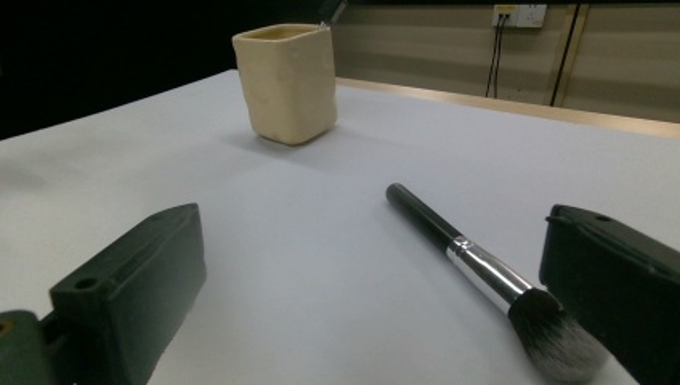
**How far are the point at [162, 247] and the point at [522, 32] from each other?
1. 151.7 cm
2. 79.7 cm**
1.

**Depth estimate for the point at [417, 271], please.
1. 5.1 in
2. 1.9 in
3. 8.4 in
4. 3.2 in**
3.

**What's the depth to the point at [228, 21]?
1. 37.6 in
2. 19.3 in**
1.

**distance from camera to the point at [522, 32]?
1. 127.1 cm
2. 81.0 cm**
1.

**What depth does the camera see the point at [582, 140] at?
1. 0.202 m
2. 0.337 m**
2.

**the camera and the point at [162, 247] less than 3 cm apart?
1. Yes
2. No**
2.

